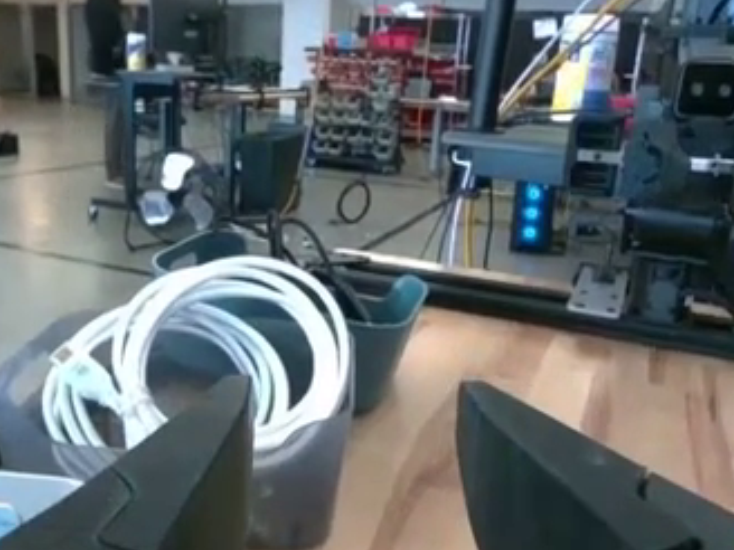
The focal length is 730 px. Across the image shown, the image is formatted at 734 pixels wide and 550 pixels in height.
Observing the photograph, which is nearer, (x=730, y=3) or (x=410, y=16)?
(x=730, y=3)

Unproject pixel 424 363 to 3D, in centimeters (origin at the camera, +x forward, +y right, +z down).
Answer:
(49.2, 3.7, 5.9)

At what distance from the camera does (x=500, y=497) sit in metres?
0.09

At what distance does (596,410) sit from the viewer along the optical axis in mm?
439

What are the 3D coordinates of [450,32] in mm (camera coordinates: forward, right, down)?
(4395, 485, -1441)

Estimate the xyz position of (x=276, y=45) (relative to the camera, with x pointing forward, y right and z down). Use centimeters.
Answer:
(456.5, -58.2, -144.9)

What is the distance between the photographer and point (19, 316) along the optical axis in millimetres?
2477

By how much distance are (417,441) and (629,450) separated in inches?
4.41

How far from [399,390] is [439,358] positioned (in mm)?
51

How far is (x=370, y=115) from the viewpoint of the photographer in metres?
4.34

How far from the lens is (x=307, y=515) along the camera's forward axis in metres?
0.33

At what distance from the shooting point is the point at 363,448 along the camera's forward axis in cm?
39.8

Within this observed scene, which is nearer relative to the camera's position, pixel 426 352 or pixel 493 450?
pixel 493 450

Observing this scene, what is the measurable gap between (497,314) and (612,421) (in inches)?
6.33

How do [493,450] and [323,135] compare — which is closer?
[493,450]

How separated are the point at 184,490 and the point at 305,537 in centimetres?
28.6

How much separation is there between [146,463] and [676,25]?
552 mm

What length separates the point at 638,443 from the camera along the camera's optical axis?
0.41 metres

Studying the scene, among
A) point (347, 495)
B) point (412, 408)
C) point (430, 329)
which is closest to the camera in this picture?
point (347, 495)

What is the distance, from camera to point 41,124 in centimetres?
466.6

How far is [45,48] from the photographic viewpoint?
467.1cm

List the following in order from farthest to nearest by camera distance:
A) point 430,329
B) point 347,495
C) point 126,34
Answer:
1. point 126,34
2. point 430,329
3. point 347,495

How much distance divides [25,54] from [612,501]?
17.623ft
